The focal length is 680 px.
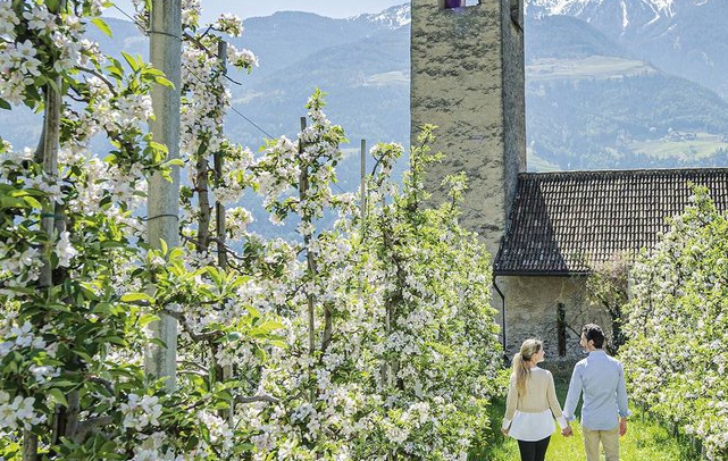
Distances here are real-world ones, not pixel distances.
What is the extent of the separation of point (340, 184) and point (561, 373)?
1677 centimetres

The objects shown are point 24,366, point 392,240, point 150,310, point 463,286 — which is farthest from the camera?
point 463,286

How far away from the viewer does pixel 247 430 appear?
12.9 feet

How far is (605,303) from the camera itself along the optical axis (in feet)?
66.4

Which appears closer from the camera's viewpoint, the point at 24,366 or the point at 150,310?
the point at 24,366

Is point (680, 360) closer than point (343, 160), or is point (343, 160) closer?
point (343, 160)

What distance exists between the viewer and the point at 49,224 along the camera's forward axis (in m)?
2.66

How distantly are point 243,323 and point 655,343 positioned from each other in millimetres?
9693

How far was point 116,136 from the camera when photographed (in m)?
2.91

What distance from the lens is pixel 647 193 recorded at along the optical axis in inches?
883

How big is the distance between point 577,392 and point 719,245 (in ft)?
9.18

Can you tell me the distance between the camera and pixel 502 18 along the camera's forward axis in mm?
22769

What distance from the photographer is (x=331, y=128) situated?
17.8ft

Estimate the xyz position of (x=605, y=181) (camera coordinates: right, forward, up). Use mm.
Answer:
(8756, 23665, 1795)

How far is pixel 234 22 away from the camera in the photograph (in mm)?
4634

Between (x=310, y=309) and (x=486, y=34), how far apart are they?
63.3 feet

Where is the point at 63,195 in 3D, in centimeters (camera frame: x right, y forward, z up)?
(-104, 264, 12)

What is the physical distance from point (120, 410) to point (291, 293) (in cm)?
282

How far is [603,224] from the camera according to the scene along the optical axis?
21.9 meters

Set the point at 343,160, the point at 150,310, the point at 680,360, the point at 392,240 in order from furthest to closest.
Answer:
the point at 680,360 > the point at 392,240 > the point at 343,160 > the point at 150,310

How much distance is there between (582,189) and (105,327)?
22756mm

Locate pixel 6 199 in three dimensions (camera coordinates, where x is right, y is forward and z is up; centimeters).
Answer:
(-112, 241, 10)

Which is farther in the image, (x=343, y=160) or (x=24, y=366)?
(x=343, y=160)
